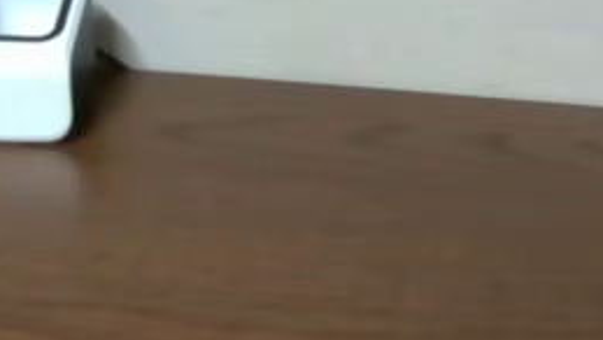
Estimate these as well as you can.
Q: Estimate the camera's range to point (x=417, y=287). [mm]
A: 387 mm
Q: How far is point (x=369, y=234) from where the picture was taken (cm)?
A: 42.9 cm
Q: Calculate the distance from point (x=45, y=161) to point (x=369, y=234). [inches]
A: 8.3 in
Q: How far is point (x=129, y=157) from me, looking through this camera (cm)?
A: 49.3 cm
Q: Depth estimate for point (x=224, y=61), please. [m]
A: 0.614 m
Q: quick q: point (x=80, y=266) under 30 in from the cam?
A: yep
